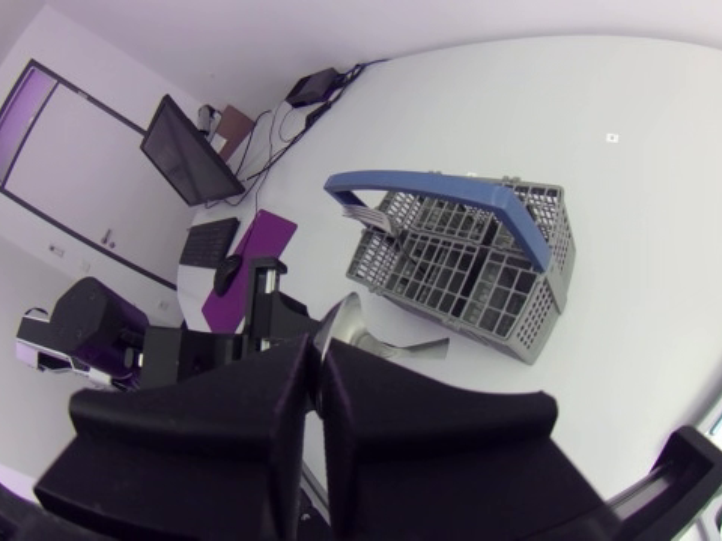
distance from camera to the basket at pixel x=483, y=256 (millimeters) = 299
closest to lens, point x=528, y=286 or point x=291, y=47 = point x=528, y=286
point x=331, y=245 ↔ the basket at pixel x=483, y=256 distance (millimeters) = 397
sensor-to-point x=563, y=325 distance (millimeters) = 323
